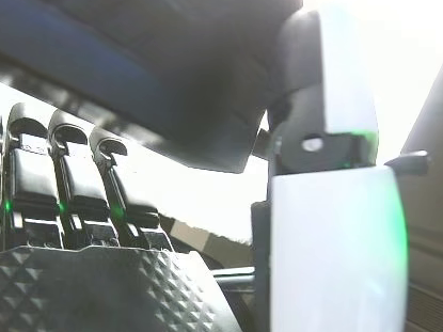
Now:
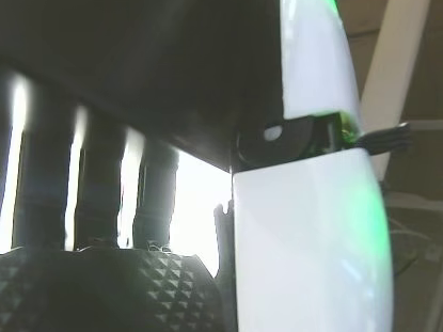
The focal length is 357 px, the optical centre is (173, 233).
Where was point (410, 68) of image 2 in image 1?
out of view
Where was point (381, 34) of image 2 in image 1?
out of view
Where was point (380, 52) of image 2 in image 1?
out of view
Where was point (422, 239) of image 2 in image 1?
out of view
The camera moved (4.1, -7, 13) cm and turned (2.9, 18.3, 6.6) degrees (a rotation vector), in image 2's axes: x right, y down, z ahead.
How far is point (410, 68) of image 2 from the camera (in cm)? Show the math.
In image 1: out of view, so can't triangulate
Depth by eye ≈ 148.0 cm
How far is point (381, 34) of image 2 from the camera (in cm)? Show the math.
In image 1: out of view, so can't triangulate
Depth by eye ≈ 155.8 cm
